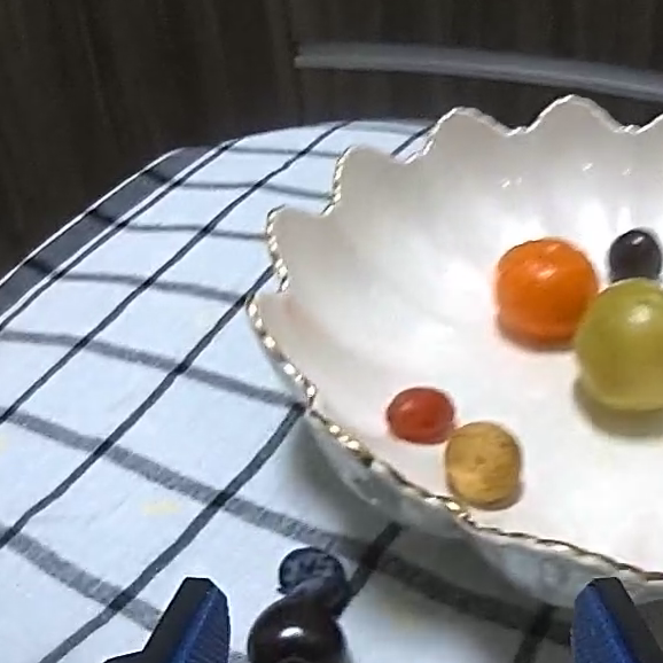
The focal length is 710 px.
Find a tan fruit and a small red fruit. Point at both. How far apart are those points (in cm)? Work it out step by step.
Tan fruit: at (483, 465), depth ~ 21.8 cm
Small red fruit: at (421, 414), depth ~ 24.2 cm
Gap across the image ~ 2.4 cm
Depth gap = 24.2 - 21.8 = 2.4 cm
Straight-line distance = sqrt(gap across the image**2 + depth gap**2) = sqrt(2.4**2 + 2.4**2) = 3.4 cm
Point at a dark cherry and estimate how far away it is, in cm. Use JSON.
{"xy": [294, 641], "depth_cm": 18.3}
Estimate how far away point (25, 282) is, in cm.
35.5
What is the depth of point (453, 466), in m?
0.224
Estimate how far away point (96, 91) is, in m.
1.003
